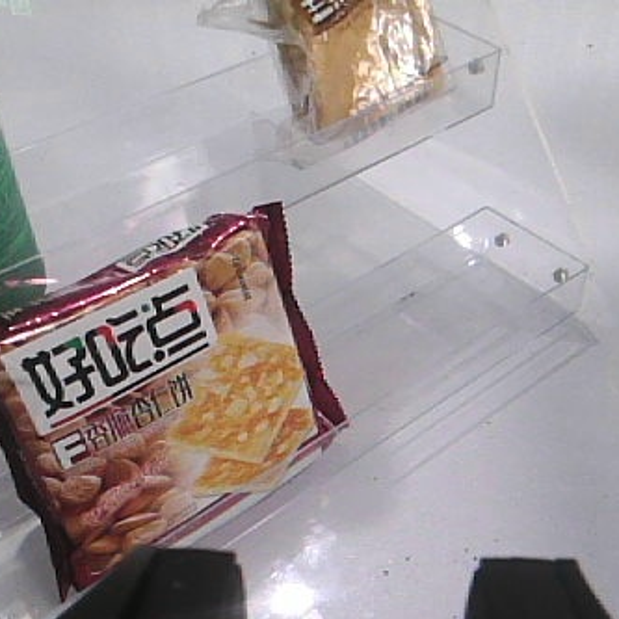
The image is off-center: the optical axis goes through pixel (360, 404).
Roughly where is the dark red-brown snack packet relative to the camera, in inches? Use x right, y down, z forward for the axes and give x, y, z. (-3.2, -0.2, 14.3)
